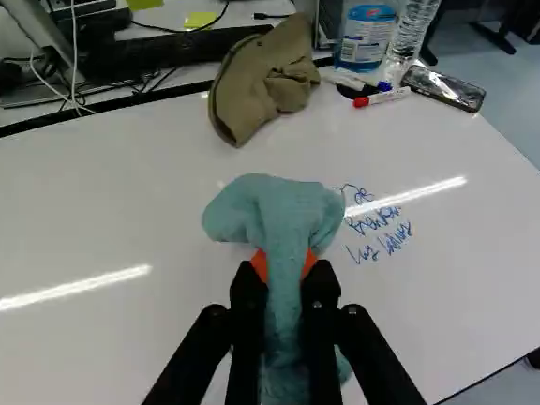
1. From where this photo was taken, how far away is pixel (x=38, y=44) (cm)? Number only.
42.8
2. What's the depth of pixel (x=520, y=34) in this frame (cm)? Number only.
214.2
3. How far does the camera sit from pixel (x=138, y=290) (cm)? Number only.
28.2
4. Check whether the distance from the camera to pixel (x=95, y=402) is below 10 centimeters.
No.
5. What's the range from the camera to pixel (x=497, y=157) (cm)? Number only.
36.3
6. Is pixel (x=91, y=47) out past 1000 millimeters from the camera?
No.
